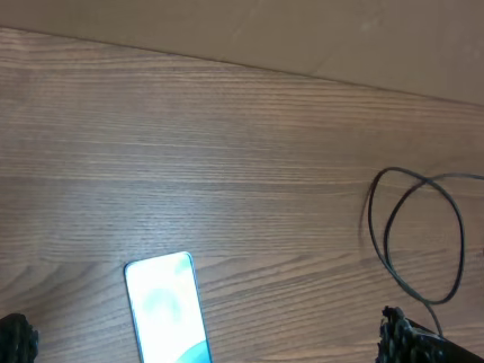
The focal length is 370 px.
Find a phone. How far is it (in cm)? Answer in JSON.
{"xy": [162, 289], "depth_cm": 40.1}
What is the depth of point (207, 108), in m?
0.47
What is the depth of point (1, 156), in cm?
37.4
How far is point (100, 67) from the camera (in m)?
0.42
